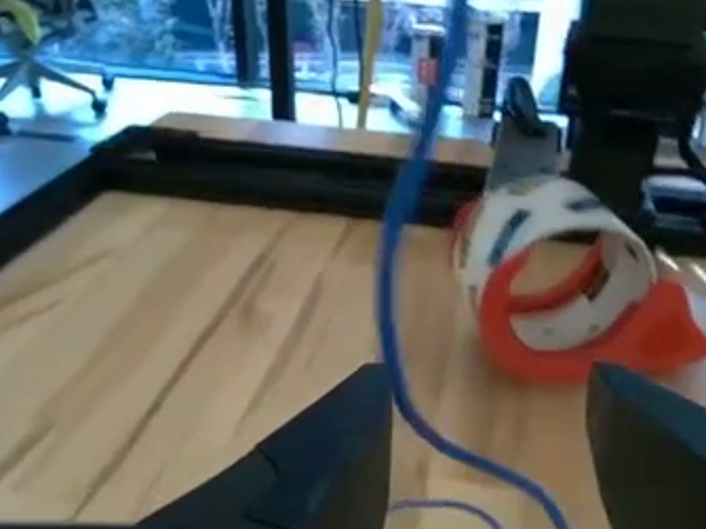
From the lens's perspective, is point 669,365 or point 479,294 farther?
point 669,365

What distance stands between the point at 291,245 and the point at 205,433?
0.559 ft

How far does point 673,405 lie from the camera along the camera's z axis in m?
0.077

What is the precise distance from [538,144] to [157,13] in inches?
124.80

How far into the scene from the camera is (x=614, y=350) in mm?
317

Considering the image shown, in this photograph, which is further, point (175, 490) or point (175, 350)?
point (175, 350)

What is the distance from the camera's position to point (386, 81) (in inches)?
129.03

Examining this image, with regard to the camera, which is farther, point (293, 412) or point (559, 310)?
point (559, 310)

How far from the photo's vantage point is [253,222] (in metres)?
0.477

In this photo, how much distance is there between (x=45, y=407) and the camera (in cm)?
32.1

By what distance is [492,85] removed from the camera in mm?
3010

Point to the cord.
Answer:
(393,230)

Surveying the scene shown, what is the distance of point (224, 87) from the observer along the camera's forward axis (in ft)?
10.888

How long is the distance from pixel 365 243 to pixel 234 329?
0.119 metres

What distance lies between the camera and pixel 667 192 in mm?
470

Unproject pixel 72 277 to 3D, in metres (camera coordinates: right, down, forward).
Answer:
(-0.164, 0.007, 0.418)

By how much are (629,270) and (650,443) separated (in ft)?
0.848

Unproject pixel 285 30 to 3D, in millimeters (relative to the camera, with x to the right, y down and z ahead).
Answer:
(-184, -654, 1928)
